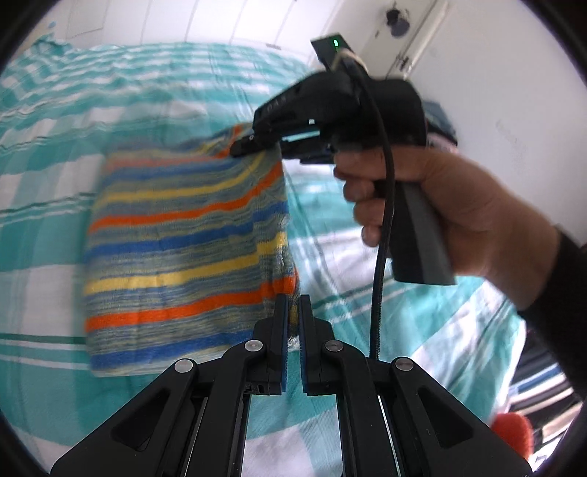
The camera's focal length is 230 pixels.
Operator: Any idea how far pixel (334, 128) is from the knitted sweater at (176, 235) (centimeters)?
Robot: roughly 17.2 centimeters
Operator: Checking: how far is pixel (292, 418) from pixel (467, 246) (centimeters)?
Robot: Roughly 17.5 centimeters.
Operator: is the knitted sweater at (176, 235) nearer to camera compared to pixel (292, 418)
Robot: No.
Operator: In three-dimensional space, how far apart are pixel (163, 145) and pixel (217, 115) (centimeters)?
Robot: About 13.5 centimeters.
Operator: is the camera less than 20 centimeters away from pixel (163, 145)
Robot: No.
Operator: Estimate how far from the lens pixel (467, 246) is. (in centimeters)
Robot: The camera is 10.2 centimeters from pixel (467, 246).
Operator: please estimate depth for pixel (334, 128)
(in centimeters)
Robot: 11.9 centimeters or so.
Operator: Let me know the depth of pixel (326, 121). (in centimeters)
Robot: Estimated at 11.3 centimeters.
